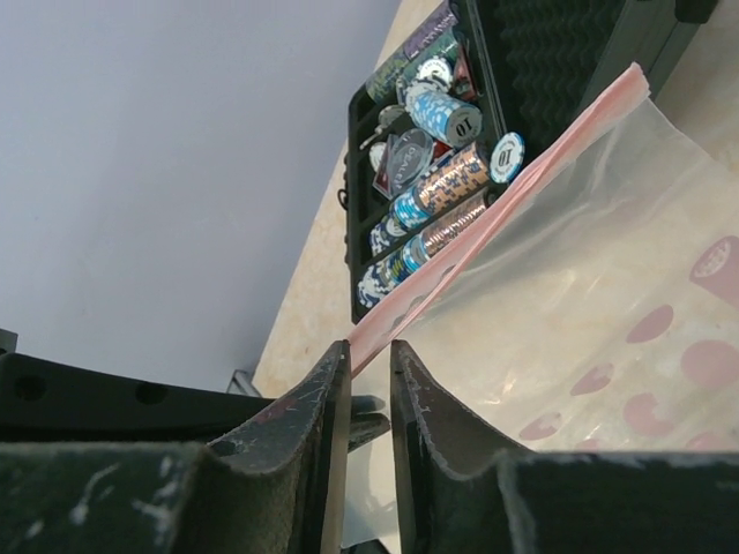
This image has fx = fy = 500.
Q: What's the depth to the spot at pixel column 523, row 28, in centimeters? Tell me briefly.
A: Approximately 41.0 cm.
Q: Give the depth of the spot at pixel column 305, row 191 relative to the camera. Answer in centimeters. Tell me briefly.
A: Estimated at 80.6 cm.
Q: Which has the larger distance to the camera, the spot at pixel column 621, row 200 or the spot at pixel column 34, row 59? Tell me briefly.
A: The spot at pixel column 34, row 59 is farther.
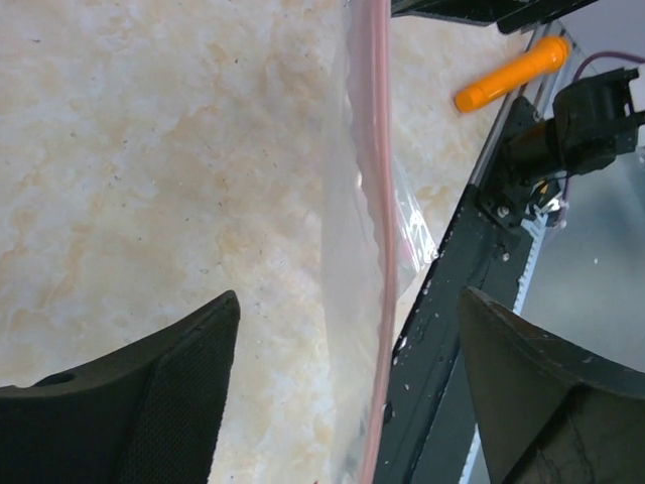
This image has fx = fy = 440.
Q: What's the depth to the spot at pixel column 186, row 62, in centimeters? Tell me briefly.
A: Approximately 35.6 cm.
Q: Give the depth of the spot at pixel column 602, row 329 relative to the camera. Answer in centimeters. Tell me briefly.
A: Estimated at 55.9 cm.
Q: Which has the larger distance to the camera, the spot at pixel column 94, row 391 or the spot at pixel column 394, row 412? Tell me briefly.
A: The spot at pixel column 394, row 412 is farther.
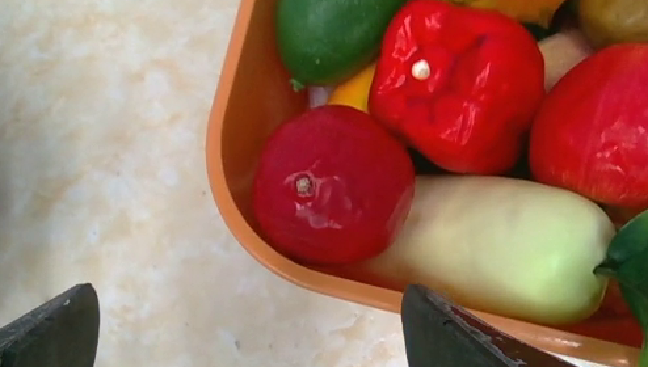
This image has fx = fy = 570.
Q: What's the depth to the spot at pixel column 391, row 252, in centimeters? Tell me briefly.
A: Approximately 27.6 cm.
Q: Give the depth of the spot at pixel column 17, row 77 relative to the camera. Answer in centimeters. Tell me briefly.
A: Estimated at 52.3 cm.
Q: Which has the larger distance to the camera, the spot at pixel column 141, row 264 or the spot at pixel column 294, row 236? Tell me briefly.
A: The spot at pixel column 141, row 264 is farther.
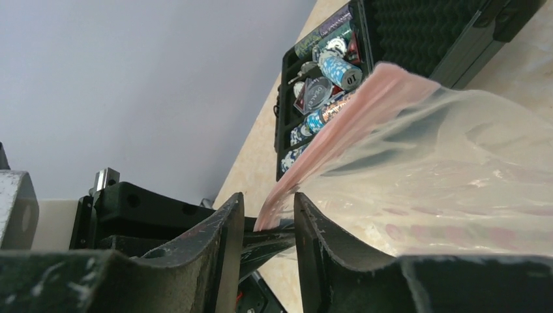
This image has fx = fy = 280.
Q: What's the depth to the spot at pixel column 260, row 120, in centimeters? Tell me briefly.
A: Approximately 74.2 cm.
Q: Give the depth of the spot at pixel column 89, row 14 relative to the camera. Answer in centimeters. Tell me briefly.
A: Estimated at 56.3 cm.
Q: Which has the larger distance to the camera, the spot at pixel column 220, row 127 or the spot at pixel column 100, row 186? Tell me briefly.
A: The spot at pixel column 220, row 127 is farther.
